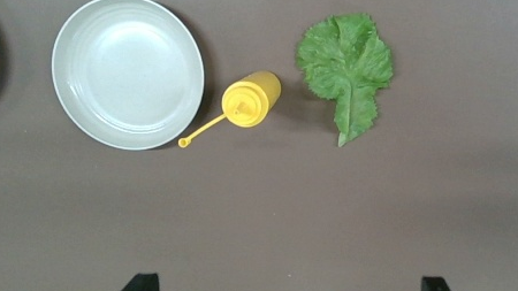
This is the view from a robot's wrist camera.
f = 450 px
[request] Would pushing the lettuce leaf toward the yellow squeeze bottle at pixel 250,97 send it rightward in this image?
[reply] no
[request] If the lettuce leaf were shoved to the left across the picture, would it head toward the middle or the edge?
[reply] the middle
